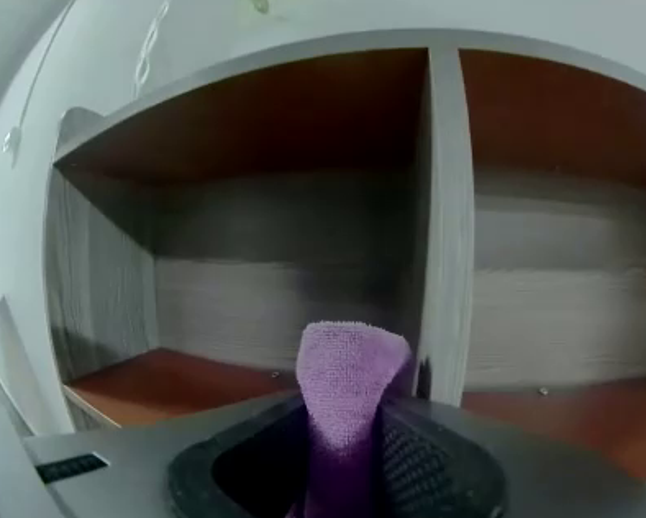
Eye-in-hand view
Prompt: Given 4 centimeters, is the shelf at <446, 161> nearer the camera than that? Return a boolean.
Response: false

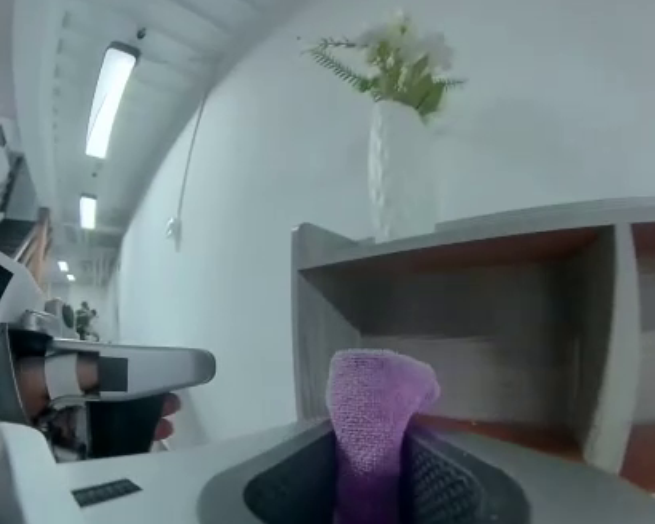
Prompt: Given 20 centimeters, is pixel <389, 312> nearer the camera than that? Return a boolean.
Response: false

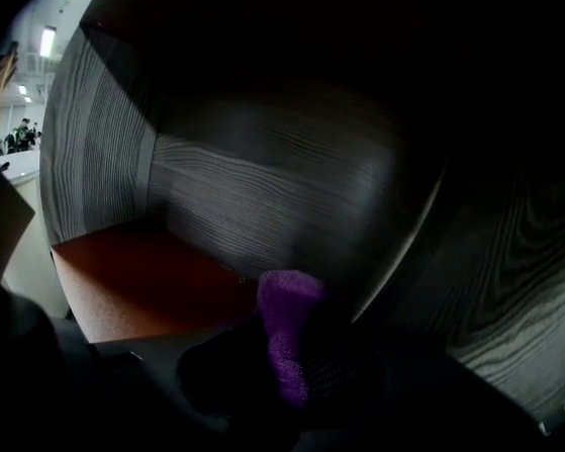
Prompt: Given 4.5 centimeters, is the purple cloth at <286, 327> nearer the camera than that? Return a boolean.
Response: false

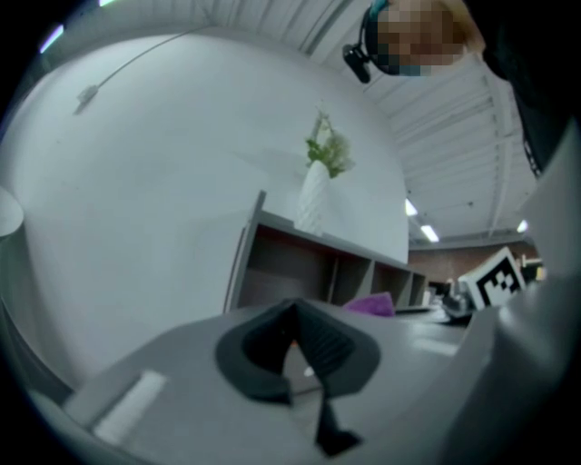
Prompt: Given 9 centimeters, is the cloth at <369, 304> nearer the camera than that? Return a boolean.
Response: false

